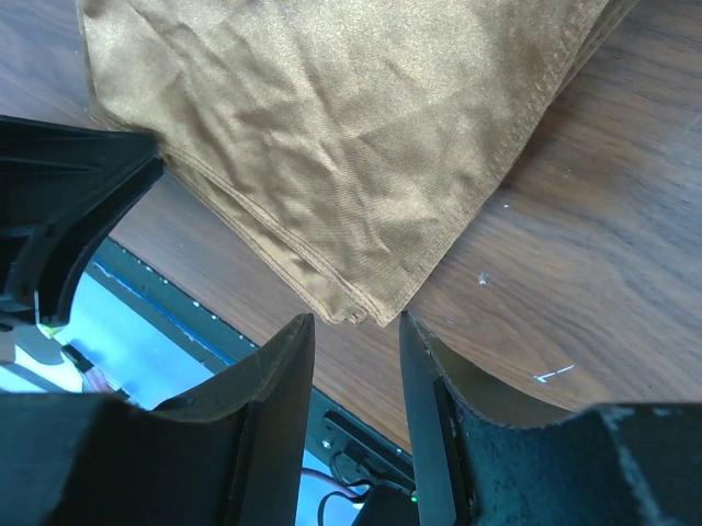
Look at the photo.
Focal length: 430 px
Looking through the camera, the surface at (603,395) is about 0.206 m away.
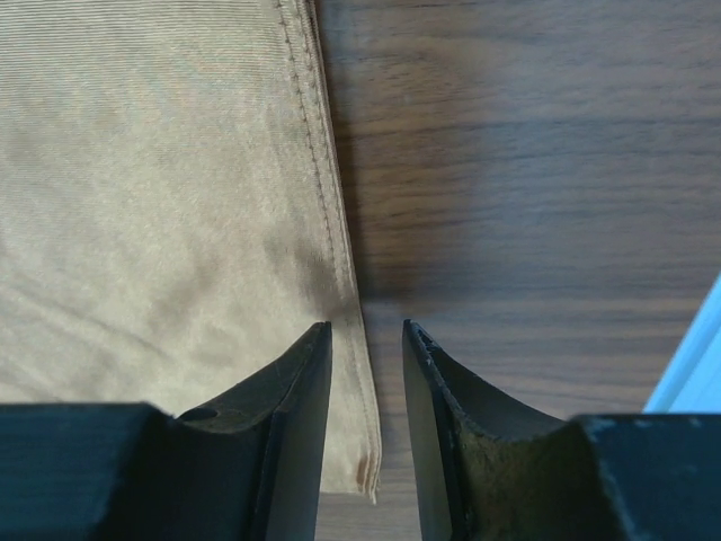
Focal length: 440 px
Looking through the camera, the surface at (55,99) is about 0.117 m away.
